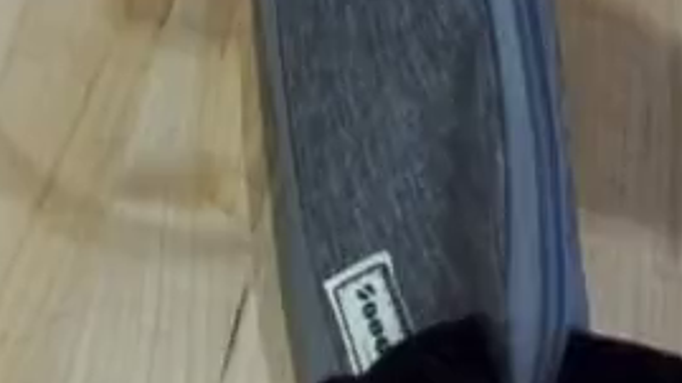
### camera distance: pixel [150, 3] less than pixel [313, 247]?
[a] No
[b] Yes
a

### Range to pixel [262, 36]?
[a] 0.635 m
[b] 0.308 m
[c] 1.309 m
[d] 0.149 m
b

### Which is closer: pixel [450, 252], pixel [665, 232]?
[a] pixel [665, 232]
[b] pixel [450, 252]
b

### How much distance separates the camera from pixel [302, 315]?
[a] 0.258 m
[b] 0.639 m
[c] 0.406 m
a

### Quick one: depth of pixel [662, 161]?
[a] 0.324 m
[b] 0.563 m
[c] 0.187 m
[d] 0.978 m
a

